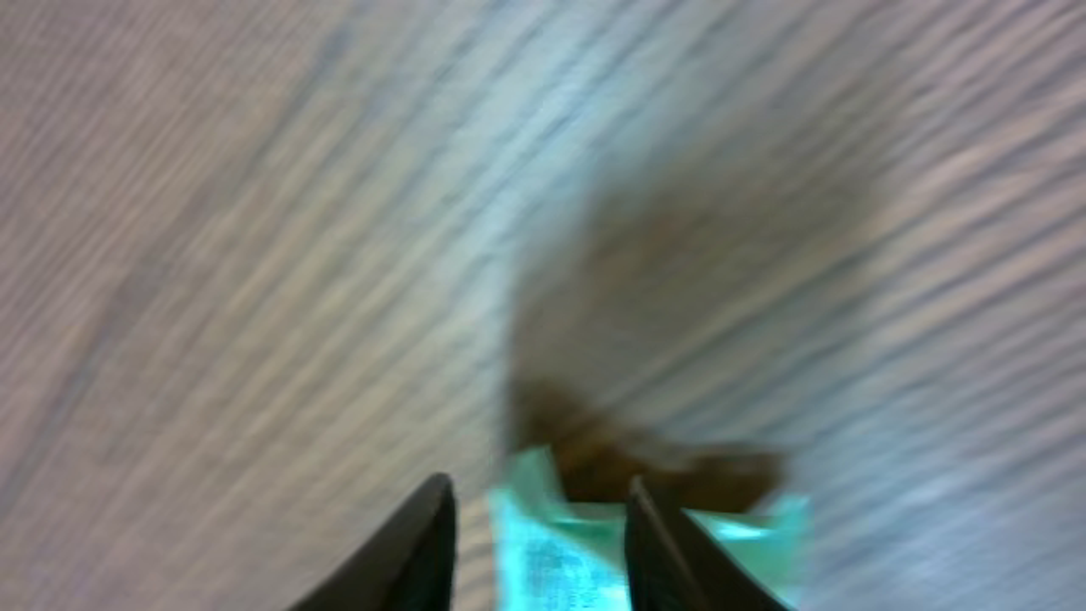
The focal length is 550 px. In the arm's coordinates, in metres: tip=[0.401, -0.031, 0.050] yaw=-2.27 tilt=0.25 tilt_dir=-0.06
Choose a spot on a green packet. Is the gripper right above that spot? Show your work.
Green packet: at (555, 535)
Where the gripper would land: (572, 380)
Gap right in the image ≈ -0.003 m
Gap up in the image ≈ -0.040 m
Image right, in the arm's axes = (cos(yaw), sin(yaw)) = (cos(-2.27), sin(-2.27)) = (-0.644, -0.765)
Image up, in the arm's axes = (-sin(yaw), cos(yaw)) = (0.765, -0.644)
Move = gap right * image right + gap up * image up = -0.003 * (-0.644, -0.765) + (-0.040) * (0.765, -0.644) = (-0.029, 0.028) m
New position = tip + move = (0.401, -0.031) + (-0.029, 0.028) = (0.372, -0.003) m
Length of the move = sqrt((-0.029)^2 + 0.028^2) = 0.040 m
Lined up (within 0.02 m)? 0.040 >= 0.02, so no
